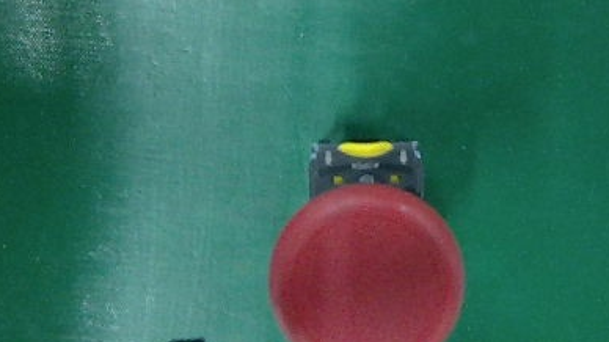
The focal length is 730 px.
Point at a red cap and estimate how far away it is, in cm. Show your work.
Location: (364, 269)
Endpoints: (270, 280), (463, 280)
Size in the image = 463 - 270 = 193 px
True size: about 4.9 cm
Distance = focal length * true size / size in the image = 730 * 4.9 / 193 = 18.5 cm
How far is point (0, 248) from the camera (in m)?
0.215
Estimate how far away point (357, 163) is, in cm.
20.2
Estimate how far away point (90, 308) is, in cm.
21.7
